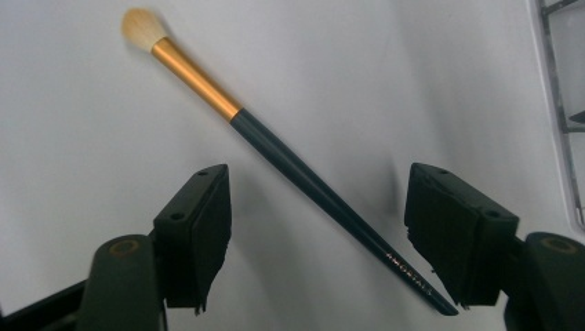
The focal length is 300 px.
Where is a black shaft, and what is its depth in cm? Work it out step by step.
Location: (276, 153)
Opposite edges: (236, 115), (453, 315)
Apparent size = sqrt((453 - 236)**2 + (315 - 115)**2) = 295 px
True size ~ 11.0 cm
Distance = focal length * true size / apparent size = 300 * 11.0 / 295 = 11.2 cm
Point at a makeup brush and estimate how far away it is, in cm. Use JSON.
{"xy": [142, 31], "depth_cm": 9.6}
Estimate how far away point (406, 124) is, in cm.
10.8
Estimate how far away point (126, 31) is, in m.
0.098
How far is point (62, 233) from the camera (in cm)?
11.1
